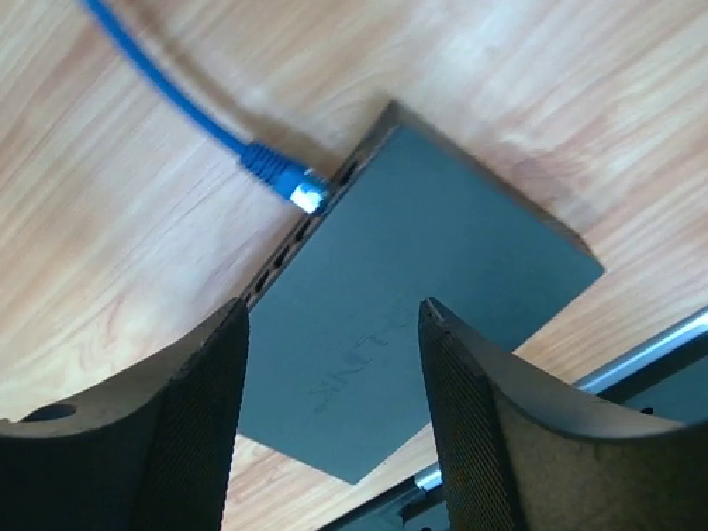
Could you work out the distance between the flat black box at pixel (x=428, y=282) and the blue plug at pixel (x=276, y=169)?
Best guess: 70 millimeters.

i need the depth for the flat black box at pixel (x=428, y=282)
Close to 206 millimeters.

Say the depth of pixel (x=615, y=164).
208 millimeters from the camera.

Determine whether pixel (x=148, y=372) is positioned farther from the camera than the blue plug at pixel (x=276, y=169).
no

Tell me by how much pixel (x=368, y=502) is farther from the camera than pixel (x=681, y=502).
Approximately 287 millimeters.

